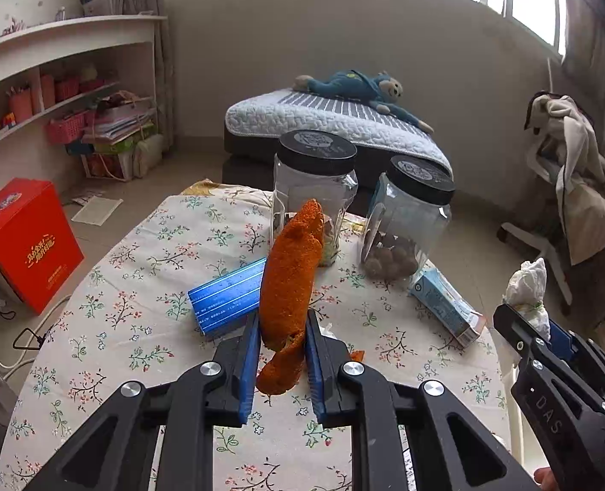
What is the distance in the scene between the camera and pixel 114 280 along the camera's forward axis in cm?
29.5

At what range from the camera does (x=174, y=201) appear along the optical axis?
44.1cm

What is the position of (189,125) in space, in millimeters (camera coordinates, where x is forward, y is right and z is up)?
(1155, -562, 621)

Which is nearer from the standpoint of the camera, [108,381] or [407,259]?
[108,381]

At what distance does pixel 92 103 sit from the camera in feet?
2.484

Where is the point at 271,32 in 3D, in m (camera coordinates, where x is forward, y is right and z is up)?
(0.832, -0.107, 0.902)

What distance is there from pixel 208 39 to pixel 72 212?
3.157ft

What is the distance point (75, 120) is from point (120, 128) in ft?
0.825

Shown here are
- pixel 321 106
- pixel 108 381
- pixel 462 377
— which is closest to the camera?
pixel 108 381

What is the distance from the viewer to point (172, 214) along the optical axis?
408 mm

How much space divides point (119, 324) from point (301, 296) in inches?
10.68

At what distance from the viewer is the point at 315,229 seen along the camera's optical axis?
0.370 feet

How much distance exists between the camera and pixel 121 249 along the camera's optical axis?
0.342m

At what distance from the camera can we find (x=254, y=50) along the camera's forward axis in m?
0.894

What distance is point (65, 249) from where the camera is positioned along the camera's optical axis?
535 mm

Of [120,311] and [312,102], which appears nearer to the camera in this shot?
[120,311]

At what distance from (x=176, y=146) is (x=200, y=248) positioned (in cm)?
112.6

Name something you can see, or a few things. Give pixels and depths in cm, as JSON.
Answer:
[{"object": "floral-clothed table", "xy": [125, 271], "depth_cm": 31.2}]
